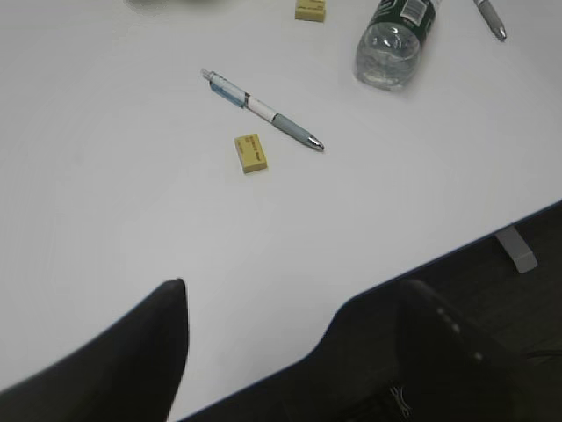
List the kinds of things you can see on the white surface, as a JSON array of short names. ["pen", "small yellow block", "bottle"]
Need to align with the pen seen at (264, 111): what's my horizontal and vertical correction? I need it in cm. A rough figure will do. left 2, up 0
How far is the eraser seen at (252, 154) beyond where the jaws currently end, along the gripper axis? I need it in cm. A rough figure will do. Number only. 27
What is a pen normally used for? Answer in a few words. Writing or drawing
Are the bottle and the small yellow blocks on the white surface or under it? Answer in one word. On
